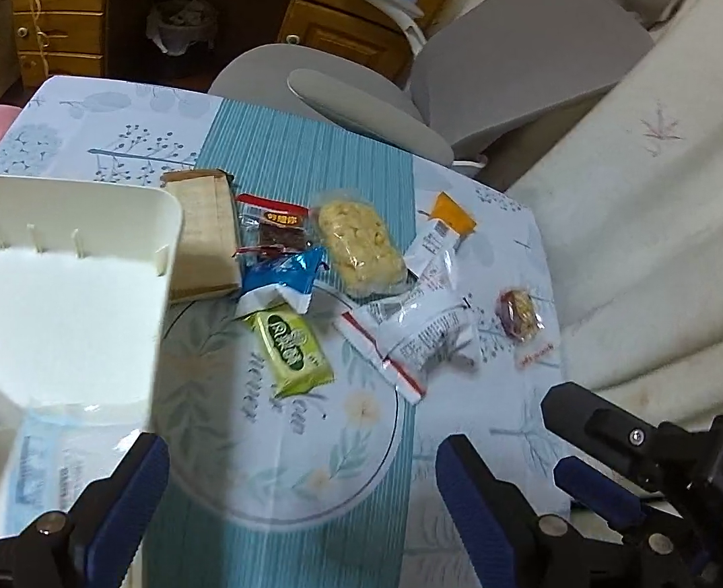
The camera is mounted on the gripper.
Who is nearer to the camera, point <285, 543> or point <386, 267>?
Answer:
Point <285, 543>.
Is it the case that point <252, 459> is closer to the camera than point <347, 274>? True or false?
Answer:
true
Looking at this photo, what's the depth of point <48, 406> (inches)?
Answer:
I'd say 8.2 in.
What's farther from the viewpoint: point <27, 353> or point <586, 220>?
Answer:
Point <586, 220> is the more distant one.
